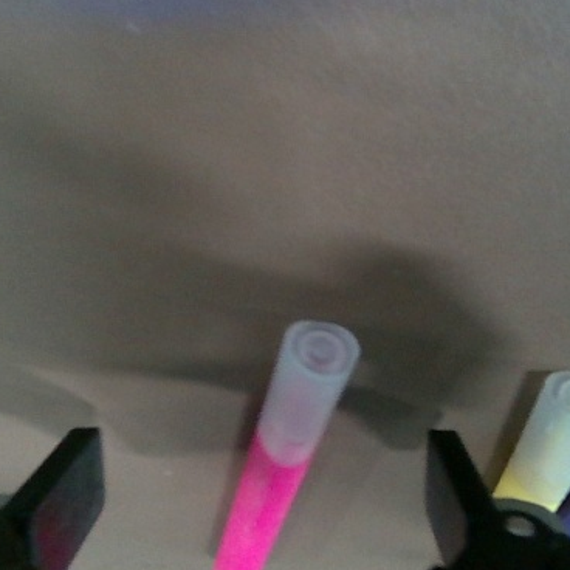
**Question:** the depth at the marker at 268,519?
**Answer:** 15.2 cm.

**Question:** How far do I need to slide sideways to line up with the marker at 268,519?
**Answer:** 0.2 cm to the right.

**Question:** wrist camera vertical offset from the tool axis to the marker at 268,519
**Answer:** 0.6 cm down.

